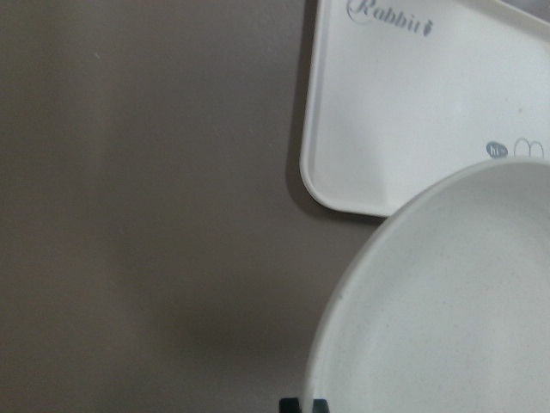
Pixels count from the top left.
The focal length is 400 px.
(1) In this picture, how far from the camera is the point at <50, 116>? Give it in cm. Don't use digits.
Solution: twenty-three centimetres
(2) Give the 3D distance separating the point at <104, 129> and the point at <369, 129>. Give it in cm. Don't use digits.
Solution: nineteen centimetres
(3) What's the distance from my viewpoint to the point at <3, 350>? Give it in cm. Don't use digits.
Solution: twenty-two centimetres
